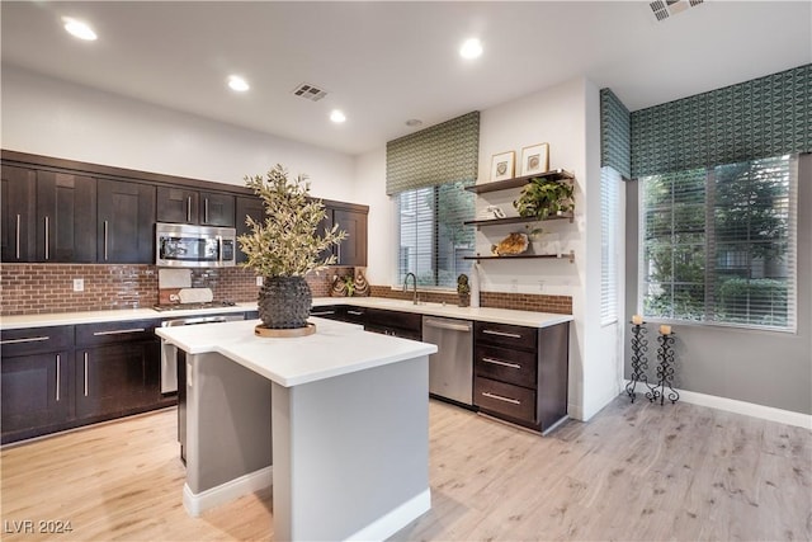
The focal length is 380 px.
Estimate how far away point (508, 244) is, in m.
3.65
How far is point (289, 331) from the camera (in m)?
2.15
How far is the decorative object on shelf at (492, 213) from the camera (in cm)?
389.5
